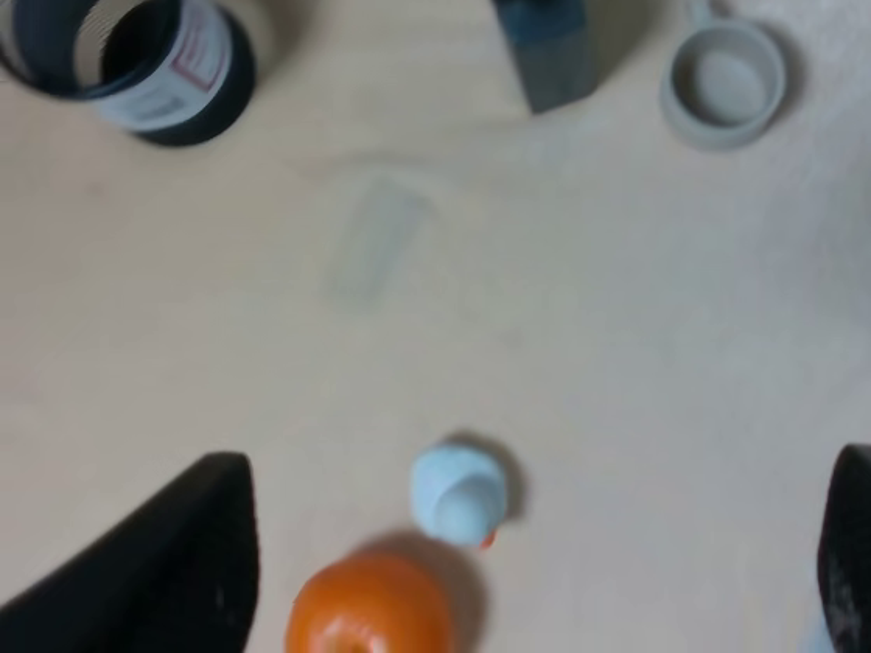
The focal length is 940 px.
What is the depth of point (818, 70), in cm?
46.5
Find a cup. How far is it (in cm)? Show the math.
Location: (724, 84)
Endpoints: (702, 149), (746, 21)
Apparent size = √((746 - 702)² + (149 - 21)²) = 135 px
True size ≈ 6.2 cm
Distance from the camera = focal length × true size / apparent size = 940 × 6.2 / 135 = 43.2 cm
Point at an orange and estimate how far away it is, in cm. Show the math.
Location: (370, 602)
Endpoints: (294, 602), (445, 602)
Apparent size = 445 - 294 = 151 px
True size ≈ 6.8 cm
Distance from the camera = focal length × true size / apparent size = 940 × 6.8 / 151 = 42.3 cm
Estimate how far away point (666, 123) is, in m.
0.470
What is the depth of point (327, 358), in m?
0.476
